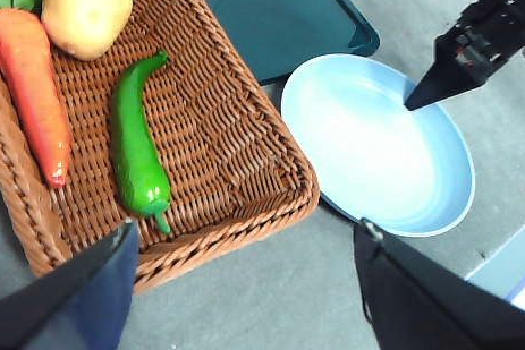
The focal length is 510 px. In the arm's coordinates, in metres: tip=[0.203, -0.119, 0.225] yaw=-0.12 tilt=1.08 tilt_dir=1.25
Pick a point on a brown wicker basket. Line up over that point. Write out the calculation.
Brown wicker basket: pixel (252, 159)
Spot straight below the gripper: below the picture
Offset right in the picture ~ 0.068 m
Offset up in the picture ~ 0.167 m
Picture right, in the arm's axes = (cos(yaw), sin(yaw)) = (cos(-0.12), sin(-0.12)) = (0.993, -0.120)
Picture up, in the arm's axes = (-sin(yaw), cos(yaw)) = (0.120, 0.993)
Move = offset right * picture right + offset up * picture up = 0.068 * (0.993, -0.120) + 0.167 * (0.120, 0.993) = (0.088, 0.158) m
Target = tip + move = (0.203, -0.119) + (0.088, 0.158) = (0.291, 0.039) m
Length of the move = sqrt(0.088**2 + 0.158**2) = 0.181 m
Lined up already (within 0.02 m)? 0.181 >= 0.02, so no
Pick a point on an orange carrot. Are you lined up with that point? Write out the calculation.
Orange carrot: pixel (28, 90)
Spot straight below the gripper: below the picture
Offset right in the picture ~ -0.092 m
Offset up in the picture ~ 0.172 m
Picture right, in the arm's axes = (cos(yaw), sin(yaw)) = (cos(-0.12), sin(-0.12)) = (0.993, -0.120)
Picture up, in the arm's axes = (-sin(yaw), cos(yaw)) = (0.120, 0.993)
Move = offset right * picture right + offset up * picture up = -0.092 * (0.993, -0.120) + 0.172 * (0.120, 0.993) = (-0.071, 0.182) m
Target = tip + move = (0.203, -0.119) + (-0.071, 0.182) = (0.132, 0.063) m
Length of the move = sqrt((-0.071)**2 + 0.182**2) = 0.195 m
Lined up (within 0.02 m)? 0.195 >= 0.02, so no
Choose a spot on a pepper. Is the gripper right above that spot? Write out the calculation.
Pepper: pixel (135, 151)
Spot straight below the gripper: below the picture
Offset right in the picture ~ -0.018 m
Offset up in the picture ~ 0.145 m
Picture right, in the arm's axes = (cos(yaw), sin(yaw)) = (cos(-0.12), sin(-0.12)) = (0.993, -0.120)
Picture up, in the arm's axes = (-sin(yaw), cos(yaw)) = (0.120, 0.993)
Move = offset right * picture right + offset up * picture up = -0.018 * (0.993, -0.120) + 0.145 * (0.120, 0.993) = (0.000, 0.146) m
Target = tip + move = (0.203, -0.119) + (0.000, 0.146) = (0.203, 0.027) m
Length of the move = sqrt(0.000**2 + 0.146**2) = 0.146 m
Lined up (within 0.02 m)? 0.146 >= 0.02, so no
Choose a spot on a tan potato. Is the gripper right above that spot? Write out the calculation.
Tan potato: pixel (87, 3)
Spot straight below the gripper: below the picture
Offset right in the picture ~ -0.070 m
Offset up in the picture ~ 0.241 m
Picture right, in the arm's axes = (cos(yaw), sin(yaw)) = (cos(-0.12), sin(-0.12)) = (0.993, -0.120)
Picture up, in the arm's axes = (-sin(yaw), cos(yaw)) = (0.120, 0.993)
Move = offset right * picture right + offset up * picture up = -0.070 * (0.993, -0.120) + 0.241 * (0.120, 0.993) = (-0.041, 0.248) m
Target = tip + move = (0.203, -0.119) + (-0.041, 0.248) = (0.162, 0.129) m
Length of the move = sqrt((-0.041)**2 + 0.248**2) = 0.251 m
Lined up (within 0.02 m)? 0.251 >= 0.02, so no
